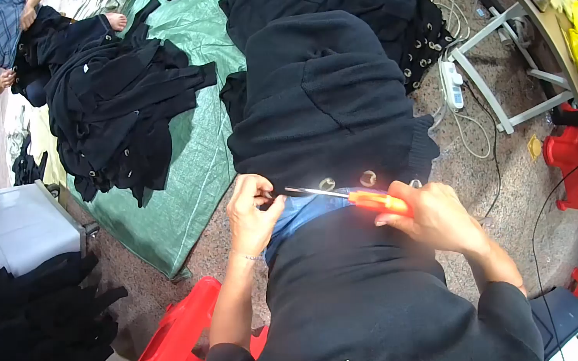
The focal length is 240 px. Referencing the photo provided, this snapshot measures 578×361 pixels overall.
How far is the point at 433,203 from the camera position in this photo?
0.765 feet

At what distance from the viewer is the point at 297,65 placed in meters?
0.316

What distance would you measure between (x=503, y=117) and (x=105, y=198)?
1.654m

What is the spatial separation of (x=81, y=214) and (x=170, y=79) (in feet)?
3.020

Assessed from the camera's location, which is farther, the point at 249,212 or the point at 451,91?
the point at 451,91

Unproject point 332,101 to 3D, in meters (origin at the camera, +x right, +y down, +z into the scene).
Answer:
(0.062, -0.113, 0.323)

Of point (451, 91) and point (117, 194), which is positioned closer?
point (451, 91)

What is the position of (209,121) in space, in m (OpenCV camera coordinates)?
(-0.272, -0.206, 0.772)

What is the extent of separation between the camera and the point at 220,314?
1.089 ft

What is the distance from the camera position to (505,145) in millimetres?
627

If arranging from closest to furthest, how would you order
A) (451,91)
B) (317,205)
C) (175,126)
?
(317,205) → (451,91) → (175,126)

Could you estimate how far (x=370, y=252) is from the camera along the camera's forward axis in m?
0.303

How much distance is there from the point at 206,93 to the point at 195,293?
74.7 centimetres

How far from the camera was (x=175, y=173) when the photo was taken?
811 millimetres

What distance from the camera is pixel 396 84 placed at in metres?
0.330

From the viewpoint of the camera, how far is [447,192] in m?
0.245

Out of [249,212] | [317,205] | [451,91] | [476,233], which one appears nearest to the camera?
[476,233]

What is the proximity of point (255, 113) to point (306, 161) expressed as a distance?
0.108 meters

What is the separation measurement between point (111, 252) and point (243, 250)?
1.037m

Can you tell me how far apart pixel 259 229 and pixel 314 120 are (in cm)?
17.9

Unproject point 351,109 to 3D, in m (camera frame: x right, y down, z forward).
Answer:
(0.089, -0.102, 0.323)

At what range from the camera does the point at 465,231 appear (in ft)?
0.702
